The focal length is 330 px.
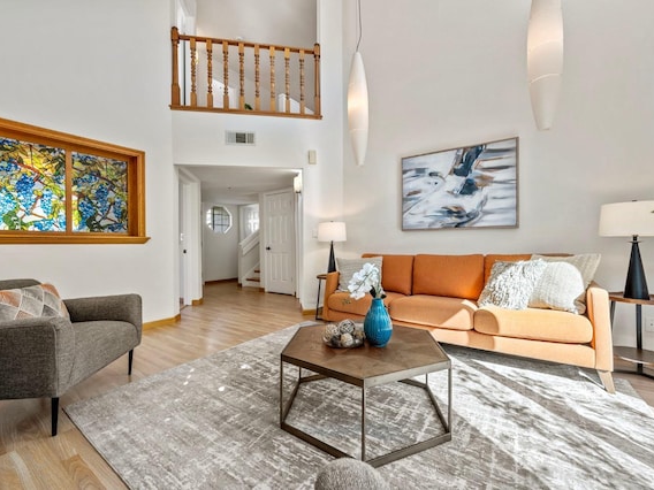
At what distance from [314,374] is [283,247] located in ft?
12.8

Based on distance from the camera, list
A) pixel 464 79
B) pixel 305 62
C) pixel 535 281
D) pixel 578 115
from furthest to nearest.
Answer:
pixel 305 62
pixel 464 79
pixel 578 115
pixel 535 281

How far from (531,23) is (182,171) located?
4.15 metres

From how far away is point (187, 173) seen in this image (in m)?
4.69

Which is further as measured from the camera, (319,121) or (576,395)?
(319,121)

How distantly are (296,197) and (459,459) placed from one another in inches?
180

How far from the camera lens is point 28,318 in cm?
189

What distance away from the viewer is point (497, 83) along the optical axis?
3482mm

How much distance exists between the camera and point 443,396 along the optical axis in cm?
213

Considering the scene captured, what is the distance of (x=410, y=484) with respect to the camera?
1.40 meters

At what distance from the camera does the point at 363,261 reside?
3.71 m

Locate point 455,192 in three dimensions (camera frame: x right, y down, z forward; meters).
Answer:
(1.45, -0.59, 3.74)

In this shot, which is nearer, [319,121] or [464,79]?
[464,79]

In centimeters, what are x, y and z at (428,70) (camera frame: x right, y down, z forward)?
(122, -208, 395)

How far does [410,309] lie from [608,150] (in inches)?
89.0

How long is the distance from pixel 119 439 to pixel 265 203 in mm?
5047

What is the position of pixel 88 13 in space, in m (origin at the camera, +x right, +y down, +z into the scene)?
(-2.44, -2.37, 3.40)

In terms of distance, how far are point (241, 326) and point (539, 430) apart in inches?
121

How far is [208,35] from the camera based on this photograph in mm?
6293

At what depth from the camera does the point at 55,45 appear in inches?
125

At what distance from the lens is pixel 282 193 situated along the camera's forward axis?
6.15 metres

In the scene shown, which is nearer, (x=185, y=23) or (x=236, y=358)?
(x=236, y=358)

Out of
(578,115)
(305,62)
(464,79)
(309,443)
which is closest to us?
(309,443)
